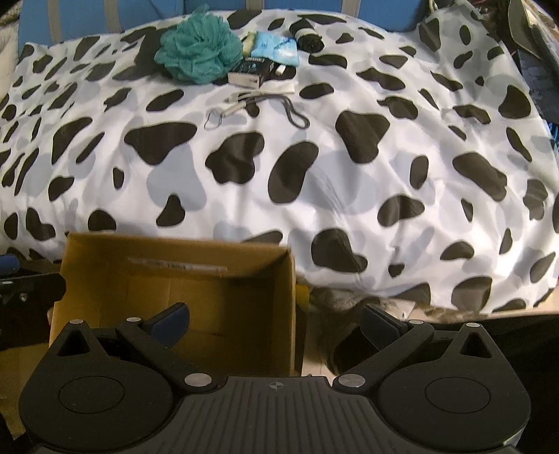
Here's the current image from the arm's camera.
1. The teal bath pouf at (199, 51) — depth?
28.5 cm
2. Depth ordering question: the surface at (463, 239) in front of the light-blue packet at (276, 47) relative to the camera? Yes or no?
yes
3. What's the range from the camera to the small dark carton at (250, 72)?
31.9 cm
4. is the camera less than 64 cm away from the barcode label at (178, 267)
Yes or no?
yes
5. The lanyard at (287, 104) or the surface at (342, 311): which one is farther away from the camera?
the surface at (342, 311)
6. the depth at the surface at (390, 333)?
9.7 cm
